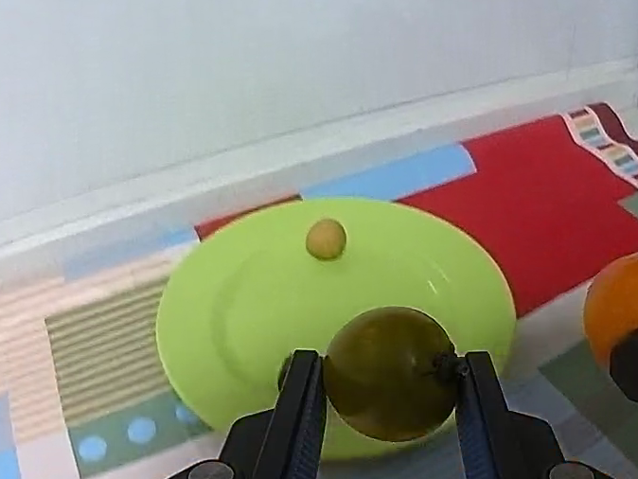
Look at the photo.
the dark fruit at (394, 365) z-depth: 10.7 cm.
estimated width of the dark fruit at (394, 365): 2.7 cm.
the green plate at (246, 297) z distance from camera: 36.8 cm.
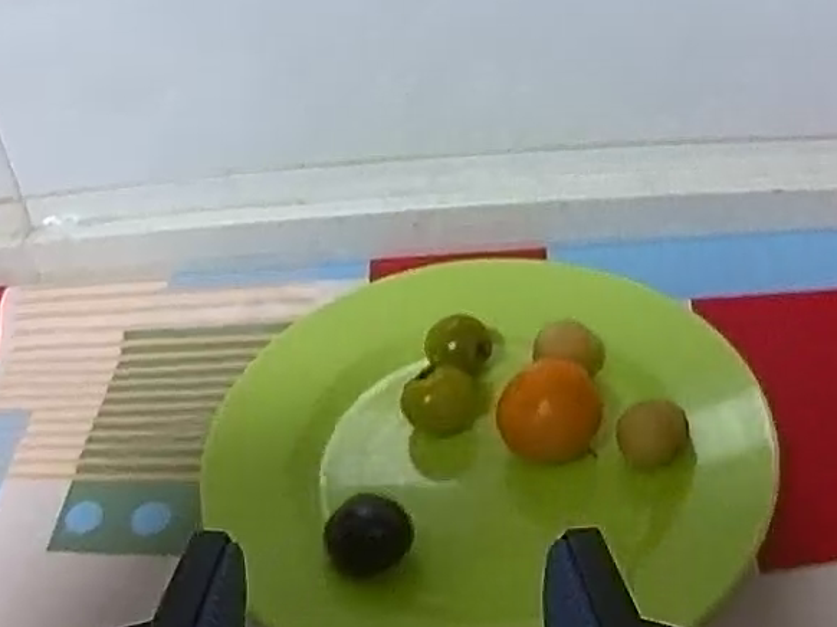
the green plate at (312, 432) z-depth: 35.9 cm.
estimated width of the orange at (552, 413): 3.9 cm.
the orange at (552, 413) z distance from camera: 31.7 cm.
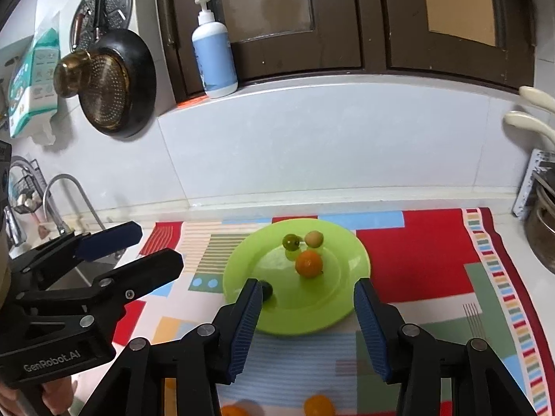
the orange at (309, 261) z-depth: 33.5 cm.
the green plate at (303, 306) z distance from camera: 31.2 cm.
